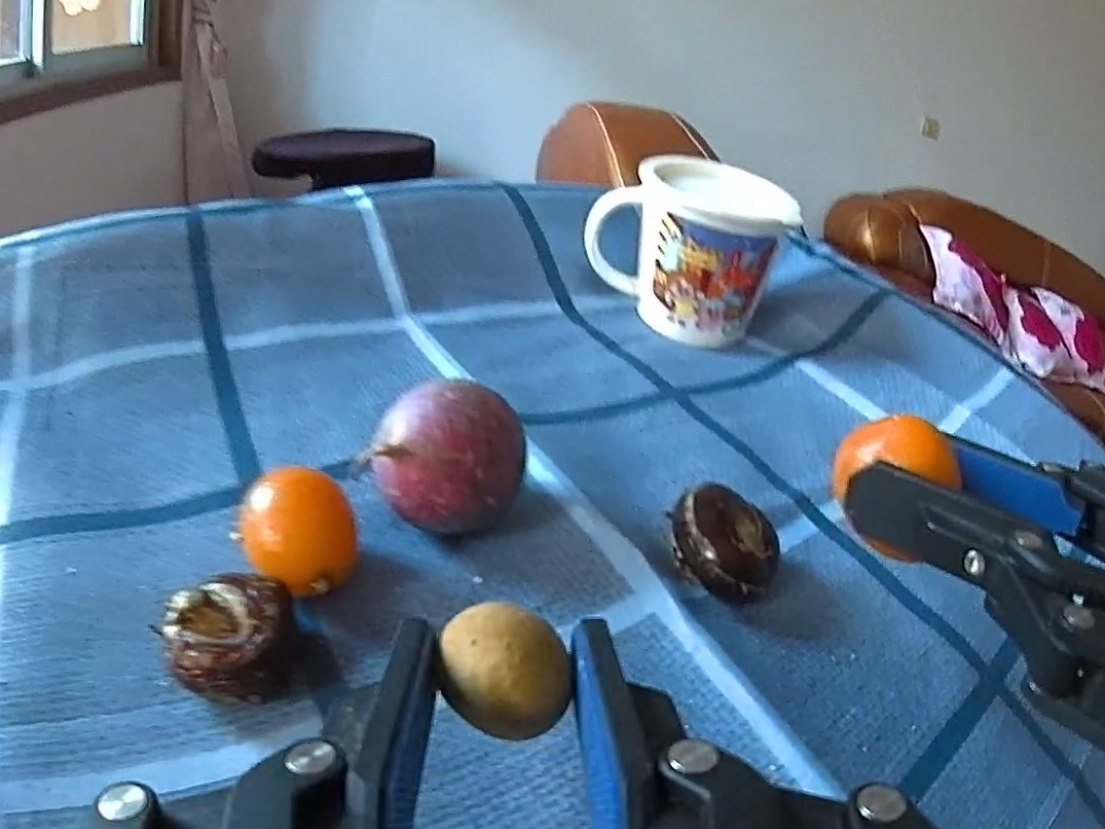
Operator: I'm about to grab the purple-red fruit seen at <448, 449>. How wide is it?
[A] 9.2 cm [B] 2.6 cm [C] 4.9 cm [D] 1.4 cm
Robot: [C] 4.9 cm
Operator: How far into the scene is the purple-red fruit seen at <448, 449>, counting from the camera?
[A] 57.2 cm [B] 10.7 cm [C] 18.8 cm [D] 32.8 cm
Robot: [C] 18.8 cm
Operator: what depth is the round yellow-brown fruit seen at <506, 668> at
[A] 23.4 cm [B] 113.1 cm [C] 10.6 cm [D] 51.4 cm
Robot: [C] 10.6 cm
